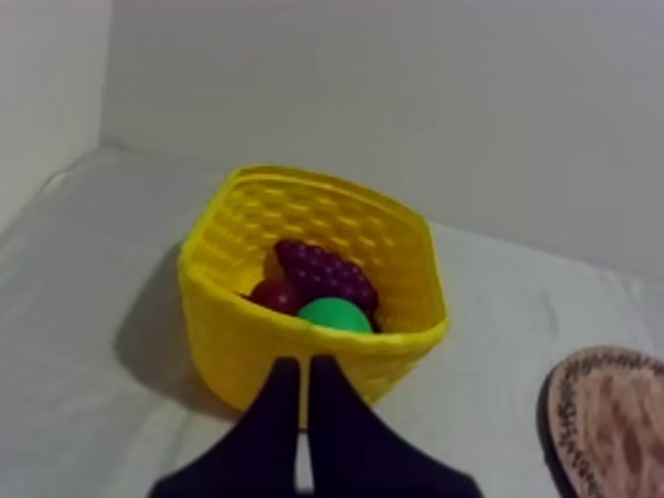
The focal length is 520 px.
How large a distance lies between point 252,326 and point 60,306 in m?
0.227

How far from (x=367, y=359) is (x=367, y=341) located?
0.015 metres

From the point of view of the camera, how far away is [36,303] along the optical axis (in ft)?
1.358

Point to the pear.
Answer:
[334, 315]

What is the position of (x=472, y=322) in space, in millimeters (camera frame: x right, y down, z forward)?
(153, 79, 541)

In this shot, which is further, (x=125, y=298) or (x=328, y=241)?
(x=328, y=241)

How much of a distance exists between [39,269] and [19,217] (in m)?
0.116

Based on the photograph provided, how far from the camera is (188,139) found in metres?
0.725

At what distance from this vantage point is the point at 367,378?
33.2cm

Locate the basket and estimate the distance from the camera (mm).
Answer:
(244, 330), 313 mm

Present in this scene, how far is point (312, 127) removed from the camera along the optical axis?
2.309 ft

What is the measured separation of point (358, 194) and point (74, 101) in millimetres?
417

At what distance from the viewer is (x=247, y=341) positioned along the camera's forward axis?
31.6 cm

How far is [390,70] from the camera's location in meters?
0.657

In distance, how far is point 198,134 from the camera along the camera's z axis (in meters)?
0.720

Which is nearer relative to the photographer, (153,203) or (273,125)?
(153,203)

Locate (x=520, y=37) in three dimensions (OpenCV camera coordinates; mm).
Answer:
(257, -283, 617)

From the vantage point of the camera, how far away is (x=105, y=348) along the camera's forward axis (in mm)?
390
